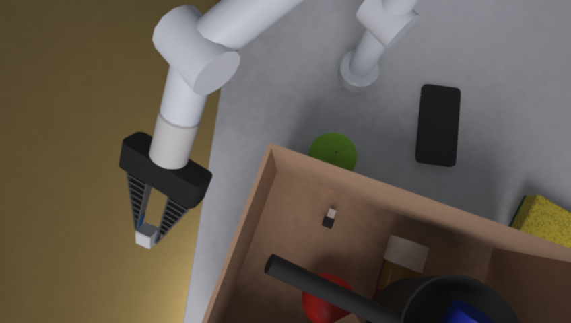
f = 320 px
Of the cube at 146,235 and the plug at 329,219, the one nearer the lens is the cube.
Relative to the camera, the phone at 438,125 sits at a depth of 572 mm.
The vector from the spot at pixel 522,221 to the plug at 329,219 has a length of 315 mm.
